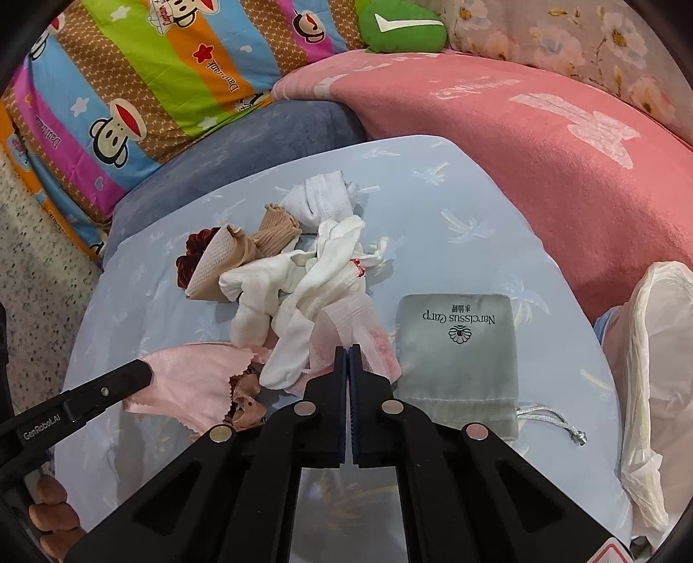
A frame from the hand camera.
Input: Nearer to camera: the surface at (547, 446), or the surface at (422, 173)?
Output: the surface at (547, 446)
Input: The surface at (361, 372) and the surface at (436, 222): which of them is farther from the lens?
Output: the surface at (436, 222)
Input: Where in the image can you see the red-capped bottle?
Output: can't see any red-capped bottle
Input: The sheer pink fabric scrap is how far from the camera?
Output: 135mm
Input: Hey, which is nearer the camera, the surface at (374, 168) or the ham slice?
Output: not found
